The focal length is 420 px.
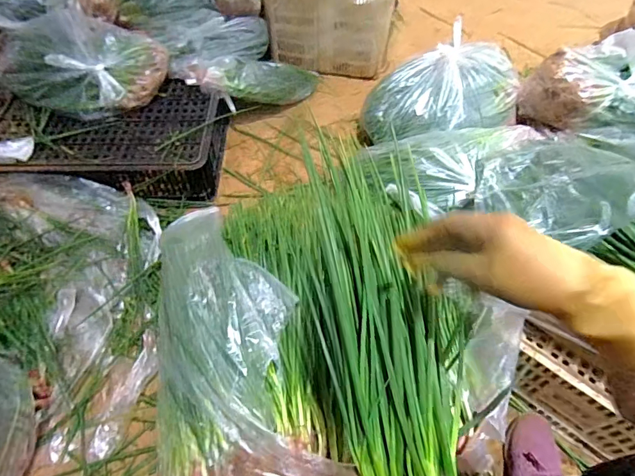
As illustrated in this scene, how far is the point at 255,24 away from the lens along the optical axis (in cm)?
126.0

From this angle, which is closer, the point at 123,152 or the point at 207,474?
the point at 207,474

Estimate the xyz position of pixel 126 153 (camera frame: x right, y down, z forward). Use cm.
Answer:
(-48.5, -21.6, 107.2)

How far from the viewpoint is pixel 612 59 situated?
1.03 metres

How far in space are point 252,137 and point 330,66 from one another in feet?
1.40

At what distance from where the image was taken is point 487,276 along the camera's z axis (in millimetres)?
297

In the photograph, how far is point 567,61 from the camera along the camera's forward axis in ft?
3.37

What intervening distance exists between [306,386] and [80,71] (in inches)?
38.32

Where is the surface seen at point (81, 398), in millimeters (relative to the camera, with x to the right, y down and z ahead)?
(-457, 311, 824)

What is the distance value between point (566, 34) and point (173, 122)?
5.483 ft

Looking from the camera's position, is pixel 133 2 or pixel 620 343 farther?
pixel 133 2

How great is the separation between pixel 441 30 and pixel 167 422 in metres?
1.72

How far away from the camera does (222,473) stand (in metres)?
0.59

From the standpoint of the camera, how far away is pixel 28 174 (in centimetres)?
100.8

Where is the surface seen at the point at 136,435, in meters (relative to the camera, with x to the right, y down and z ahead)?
(-0.339, 0.370, 0.796)

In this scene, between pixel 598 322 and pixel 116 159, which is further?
pixel 116 159

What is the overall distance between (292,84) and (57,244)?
2.582 feet

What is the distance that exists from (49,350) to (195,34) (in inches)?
36.91

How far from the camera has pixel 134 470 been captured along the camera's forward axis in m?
0.76

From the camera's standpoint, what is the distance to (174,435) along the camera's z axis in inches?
25.33

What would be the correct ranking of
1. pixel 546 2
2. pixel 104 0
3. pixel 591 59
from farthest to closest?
1. pixel 546 2
2. pixel 104 0
3. pixel 591 59

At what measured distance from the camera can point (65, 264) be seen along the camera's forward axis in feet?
3.15

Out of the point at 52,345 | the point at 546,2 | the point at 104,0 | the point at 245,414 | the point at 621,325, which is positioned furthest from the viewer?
the point at 546,2
